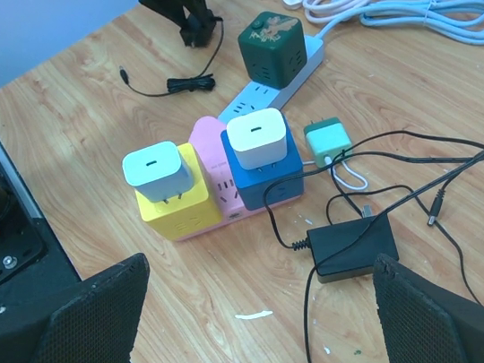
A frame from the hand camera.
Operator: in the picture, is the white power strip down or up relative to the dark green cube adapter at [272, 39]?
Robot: down
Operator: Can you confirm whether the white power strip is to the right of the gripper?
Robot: no
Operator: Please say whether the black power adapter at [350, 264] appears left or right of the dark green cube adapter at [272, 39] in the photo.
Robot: right
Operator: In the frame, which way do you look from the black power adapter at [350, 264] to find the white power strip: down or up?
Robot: up
